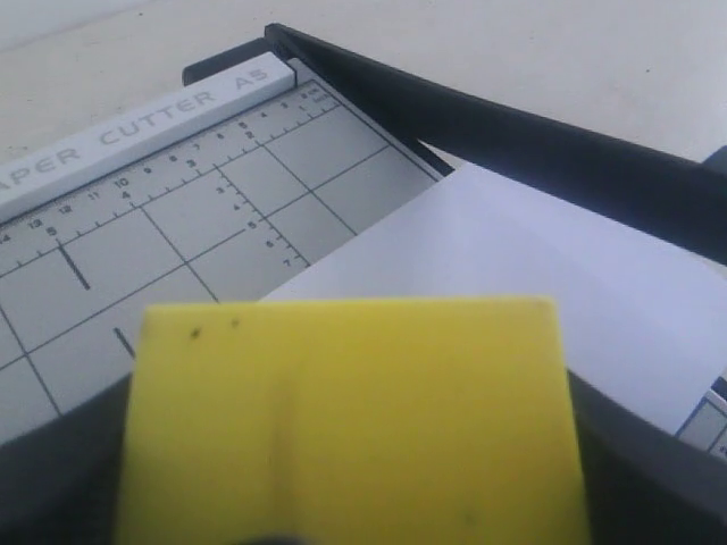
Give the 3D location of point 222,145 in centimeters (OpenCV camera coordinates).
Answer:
(-5.3, -3.9, 21.5)

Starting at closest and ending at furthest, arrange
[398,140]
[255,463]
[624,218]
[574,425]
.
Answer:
1. [255,463]
2. [574,425]
3. [624,218]
4. [398,140]

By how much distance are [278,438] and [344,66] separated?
0.189 meters

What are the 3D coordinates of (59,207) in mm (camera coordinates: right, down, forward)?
(-103, -14, 193)

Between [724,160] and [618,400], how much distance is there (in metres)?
0.069

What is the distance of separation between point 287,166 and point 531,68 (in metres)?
0.175

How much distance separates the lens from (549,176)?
177 millimetres

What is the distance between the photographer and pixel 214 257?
0.606ft

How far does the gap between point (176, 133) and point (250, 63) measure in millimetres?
48

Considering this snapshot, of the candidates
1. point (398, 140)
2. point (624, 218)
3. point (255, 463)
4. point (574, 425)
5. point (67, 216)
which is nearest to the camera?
point (255, 463)

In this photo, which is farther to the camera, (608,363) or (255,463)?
(608,363)

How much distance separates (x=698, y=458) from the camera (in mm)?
79

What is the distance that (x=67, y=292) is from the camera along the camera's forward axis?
174mm

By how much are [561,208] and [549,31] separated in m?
0.182

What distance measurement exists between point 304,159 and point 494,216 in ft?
0.242

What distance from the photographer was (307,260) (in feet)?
0.609

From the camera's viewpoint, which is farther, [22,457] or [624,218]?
[624,218]

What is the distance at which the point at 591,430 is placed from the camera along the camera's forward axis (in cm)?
8.6

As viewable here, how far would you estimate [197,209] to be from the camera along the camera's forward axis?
0.644ft

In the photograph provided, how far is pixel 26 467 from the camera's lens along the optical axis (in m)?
0.077

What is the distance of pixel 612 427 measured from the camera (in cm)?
8.7

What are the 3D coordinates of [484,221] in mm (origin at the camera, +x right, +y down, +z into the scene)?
(44, -9, 198)
